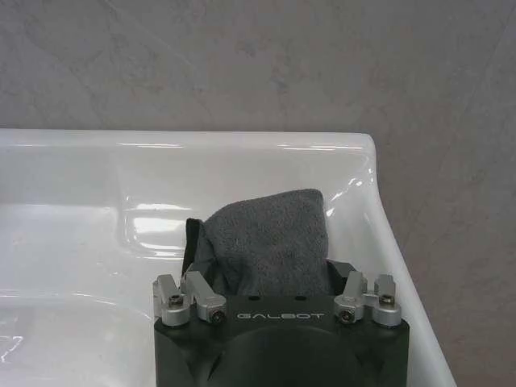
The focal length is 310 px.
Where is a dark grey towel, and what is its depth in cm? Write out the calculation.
Position in the image: (270, 222)
Edges: (197, 249), (327, 241)
Apparent size = sqrt((327 - 197)**2 + (249 - 241)**2) = 130 px
Physical size ~ 9.1 cm
Depth = focal length * physical size / apparent size = 310 * 9.1 / 130 = 21.7 cm
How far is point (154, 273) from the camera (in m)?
0.245
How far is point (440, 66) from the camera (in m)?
0.238
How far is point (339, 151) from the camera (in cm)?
25.8
